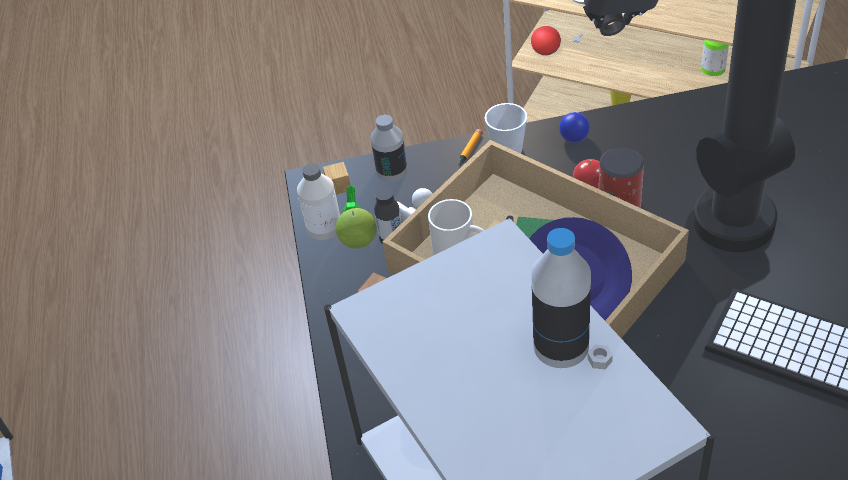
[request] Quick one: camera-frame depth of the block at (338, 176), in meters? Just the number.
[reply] 1.99
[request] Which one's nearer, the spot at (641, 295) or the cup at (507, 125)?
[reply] spot at (641, 295)
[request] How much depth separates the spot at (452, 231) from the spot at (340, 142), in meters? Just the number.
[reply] 1.43
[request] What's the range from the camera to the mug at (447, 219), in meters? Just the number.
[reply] 1.89
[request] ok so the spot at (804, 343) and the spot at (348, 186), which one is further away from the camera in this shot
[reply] spot at (348, 186)
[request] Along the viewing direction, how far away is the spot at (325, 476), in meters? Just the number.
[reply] 2.47
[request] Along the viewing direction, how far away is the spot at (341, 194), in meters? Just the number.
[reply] 2.02
